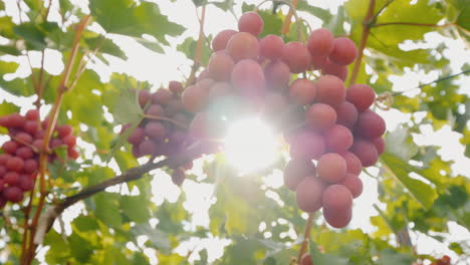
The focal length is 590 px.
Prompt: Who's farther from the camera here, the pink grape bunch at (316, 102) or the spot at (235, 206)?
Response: The spot at (235, 206)

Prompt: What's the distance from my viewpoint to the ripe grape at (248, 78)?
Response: 14.7 inches

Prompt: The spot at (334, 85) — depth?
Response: 15.2 inches

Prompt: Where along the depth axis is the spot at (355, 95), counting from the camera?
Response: 16.1 inches

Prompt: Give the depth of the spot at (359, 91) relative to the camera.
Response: 16.0 inches

